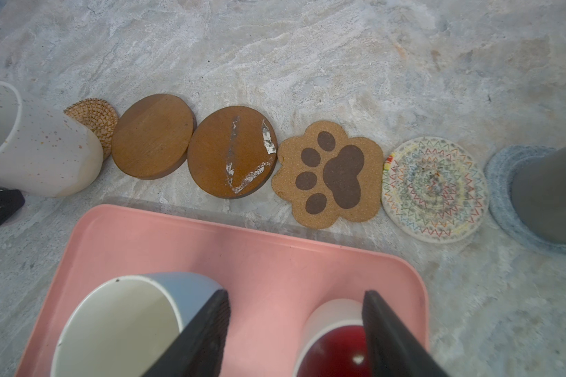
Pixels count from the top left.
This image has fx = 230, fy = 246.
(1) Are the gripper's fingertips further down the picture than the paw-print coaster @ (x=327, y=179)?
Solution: yes
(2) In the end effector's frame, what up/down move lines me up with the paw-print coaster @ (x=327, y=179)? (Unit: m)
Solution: down by 0.037m
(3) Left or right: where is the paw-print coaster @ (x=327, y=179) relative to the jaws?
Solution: right
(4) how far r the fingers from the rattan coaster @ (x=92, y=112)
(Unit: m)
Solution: 0.390m
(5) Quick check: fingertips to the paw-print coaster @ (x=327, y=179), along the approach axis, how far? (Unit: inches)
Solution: 6.7in
